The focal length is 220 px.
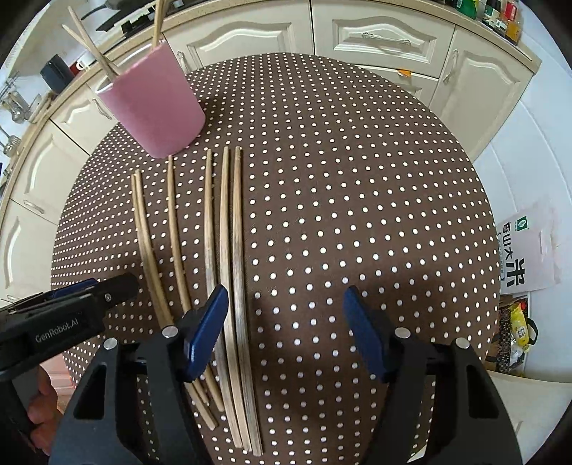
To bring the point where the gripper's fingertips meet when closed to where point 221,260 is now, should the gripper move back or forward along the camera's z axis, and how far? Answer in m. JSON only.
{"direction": "forward", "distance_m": 0.024}

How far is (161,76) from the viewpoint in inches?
5.02

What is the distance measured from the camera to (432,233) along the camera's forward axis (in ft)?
0.463

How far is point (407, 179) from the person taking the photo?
0.158 meters

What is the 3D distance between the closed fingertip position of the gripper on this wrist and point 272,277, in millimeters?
22

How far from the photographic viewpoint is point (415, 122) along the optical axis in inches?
6.95

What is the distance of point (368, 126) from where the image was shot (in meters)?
0.180

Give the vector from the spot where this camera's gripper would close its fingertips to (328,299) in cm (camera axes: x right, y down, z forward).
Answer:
(2.6, 0.6, 0.8)

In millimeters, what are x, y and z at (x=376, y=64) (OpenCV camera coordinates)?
(261, -487, 457)

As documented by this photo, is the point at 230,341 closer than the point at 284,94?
Yes

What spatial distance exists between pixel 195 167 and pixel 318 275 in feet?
0.481

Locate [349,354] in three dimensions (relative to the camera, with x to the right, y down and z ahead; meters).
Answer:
(0.041, 0.079, 0.123)

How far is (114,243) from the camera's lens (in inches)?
6.93

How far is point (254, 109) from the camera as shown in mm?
205

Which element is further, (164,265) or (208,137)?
(208,137)

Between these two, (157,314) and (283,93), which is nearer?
(157,314)

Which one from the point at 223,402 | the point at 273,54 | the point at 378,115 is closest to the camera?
the point at 223,402

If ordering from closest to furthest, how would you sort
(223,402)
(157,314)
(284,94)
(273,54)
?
(223,402) < (157,314) < (284,94) < (273,54)

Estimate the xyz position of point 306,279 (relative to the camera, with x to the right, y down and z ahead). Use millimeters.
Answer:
(14, 31, 144)

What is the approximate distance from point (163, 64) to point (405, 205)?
0.230 meters

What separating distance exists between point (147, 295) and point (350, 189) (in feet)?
0.611

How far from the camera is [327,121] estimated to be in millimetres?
187

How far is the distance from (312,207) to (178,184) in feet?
0.411

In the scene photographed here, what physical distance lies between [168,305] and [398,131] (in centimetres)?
25.3

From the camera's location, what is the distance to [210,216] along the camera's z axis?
0.165m

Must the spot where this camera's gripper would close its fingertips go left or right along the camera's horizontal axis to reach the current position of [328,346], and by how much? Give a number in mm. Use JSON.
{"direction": "right", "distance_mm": 26}

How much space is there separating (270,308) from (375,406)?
0.104 m
